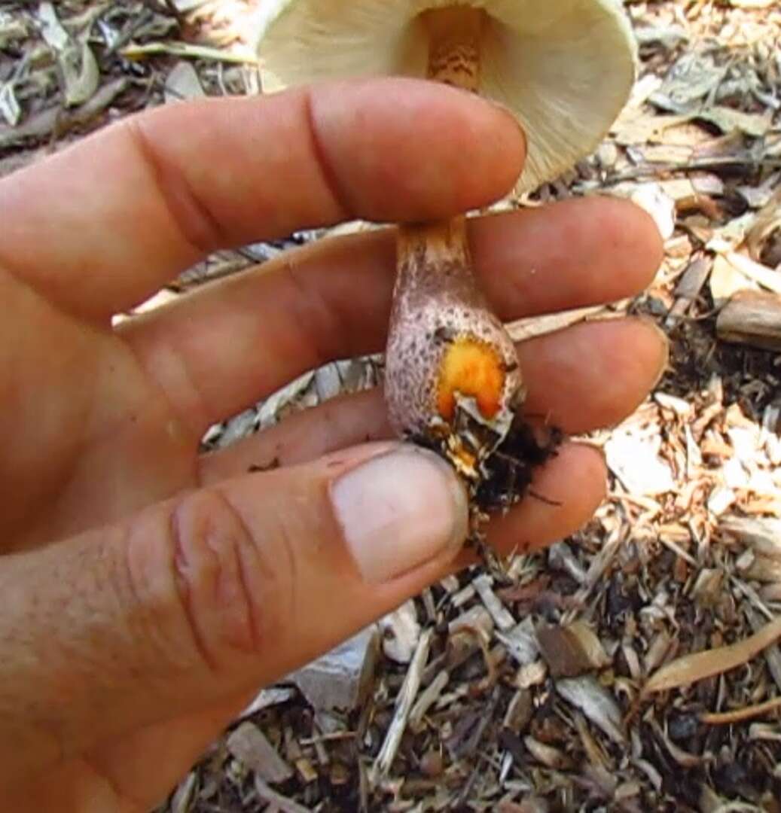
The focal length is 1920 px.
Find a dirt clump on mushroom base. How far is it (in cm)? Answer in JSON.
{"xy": [494, 469], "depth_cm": 30.5}
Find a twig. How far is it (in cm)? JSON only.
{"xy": [403, 705], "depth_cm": 34.9}
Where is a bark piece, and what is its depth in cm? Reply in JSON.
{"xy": [340, 674], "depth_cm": 35.1}
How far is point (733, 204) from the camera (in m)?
0.41
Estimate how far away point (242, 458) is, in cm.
33.9
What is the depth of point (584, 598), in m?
0.36
